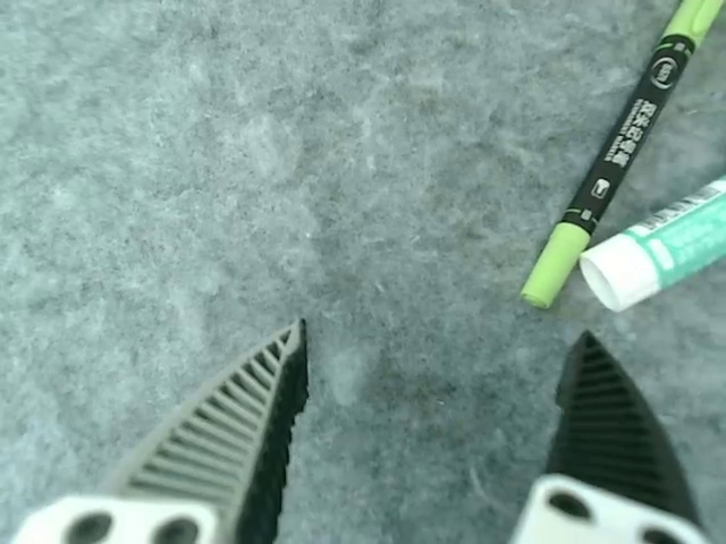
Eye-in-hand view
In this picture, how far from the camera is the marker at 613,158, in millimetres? 148 millimetres
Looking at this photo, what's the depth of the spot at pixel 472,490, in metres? 0.145 metres
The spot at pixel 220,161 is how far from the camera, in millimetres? 158 millimetres
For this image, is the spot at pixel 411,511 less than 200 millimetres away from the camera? Yes
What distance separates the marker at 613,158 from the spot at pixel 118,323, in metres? 0.151 metres
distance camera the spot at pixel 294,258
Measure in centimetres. 15.4 centimetres
